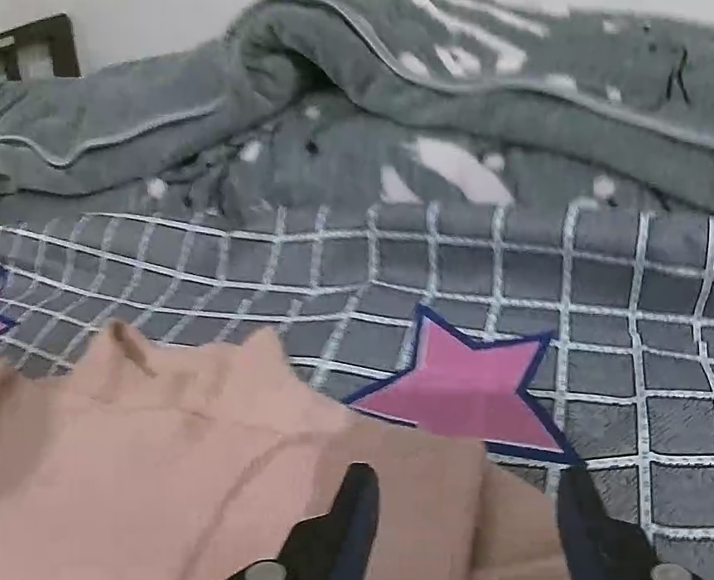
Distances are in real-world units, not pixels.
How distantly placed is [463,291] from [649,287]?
0.374 feet

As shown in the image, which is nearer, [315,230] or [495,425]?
[495,425]

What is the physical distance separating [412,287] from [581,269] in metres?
0.106

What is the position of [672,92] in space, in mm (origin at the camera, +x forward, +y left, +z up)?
(294, -213, 149)

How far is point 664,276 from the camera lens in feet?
0.826

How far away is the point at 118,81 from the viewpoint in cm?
54.6

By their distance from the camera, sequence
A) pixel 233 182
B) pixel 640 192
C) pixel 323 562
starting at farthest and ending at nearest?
pixel 233 182 > pixel 640 192 > pixel 323 562

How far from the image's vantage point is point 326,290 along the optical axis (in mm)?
344

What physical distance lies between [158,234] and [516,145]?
11.43 inches

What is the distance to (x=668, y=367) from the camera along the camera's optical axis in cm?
23.4

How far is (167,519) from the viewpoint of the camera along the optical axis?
19.9cm

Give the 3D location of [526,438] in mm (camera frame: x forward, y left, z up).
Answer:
(220, -77, -69)

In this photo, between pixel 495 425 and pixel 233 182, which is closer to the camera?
pixel 495 425

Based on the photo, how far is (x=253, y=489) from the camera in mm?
209

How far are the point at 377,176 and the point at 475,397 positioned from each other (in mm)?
174

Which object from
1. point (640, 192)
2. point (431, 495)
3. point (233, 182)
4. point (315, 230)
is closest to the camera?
point (431, 495)

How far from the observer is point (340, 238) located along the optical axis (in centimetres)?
35.1

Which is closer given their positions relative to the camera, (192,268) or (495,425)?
(495,425)

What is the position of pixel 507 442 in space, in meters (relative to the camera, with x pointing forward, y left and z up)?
(0.220, -0.068, -0.070)

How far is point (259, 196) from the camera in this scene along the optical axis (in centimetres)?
39.2

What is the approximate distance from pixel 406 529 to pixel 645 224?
209mm

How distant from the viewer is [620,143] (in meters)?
0.287

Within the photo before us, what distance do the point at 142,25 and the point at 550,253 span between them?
971mm
